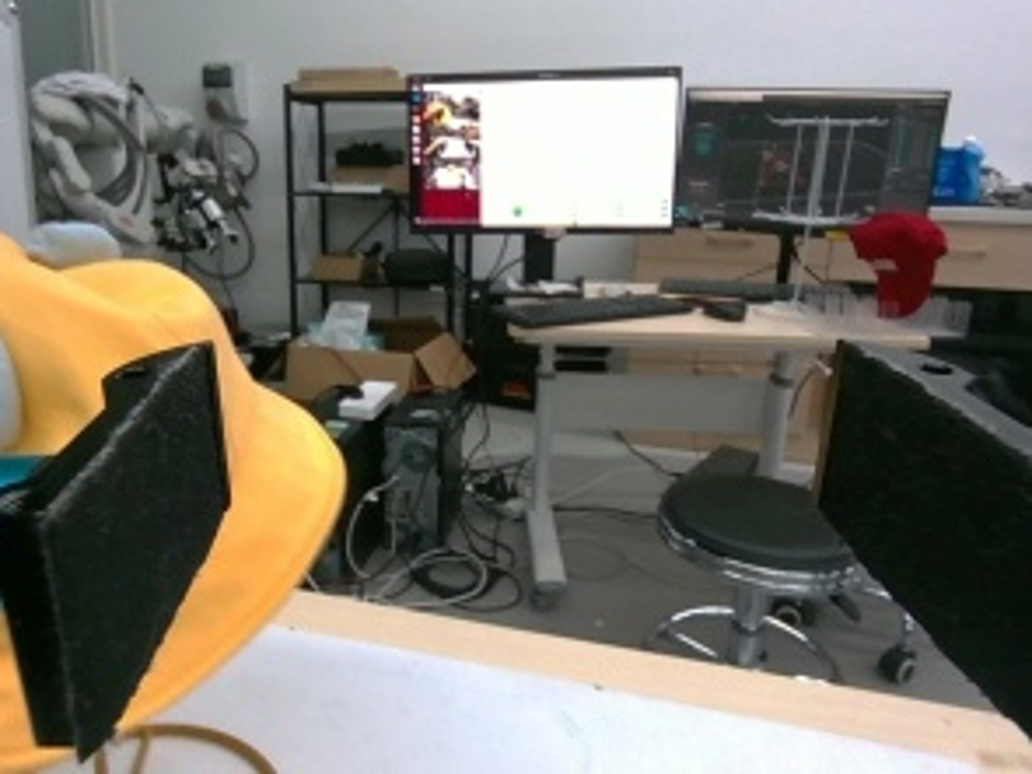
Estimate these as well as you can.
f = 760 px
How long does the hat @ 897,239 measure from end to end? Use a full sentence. Measured along its longest side, the hat @ 897,239 is about 0.2 m.
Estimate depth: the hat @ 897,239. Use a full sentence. Judging by eye, the hat @ 897,239 is 1.4 m from the camera.
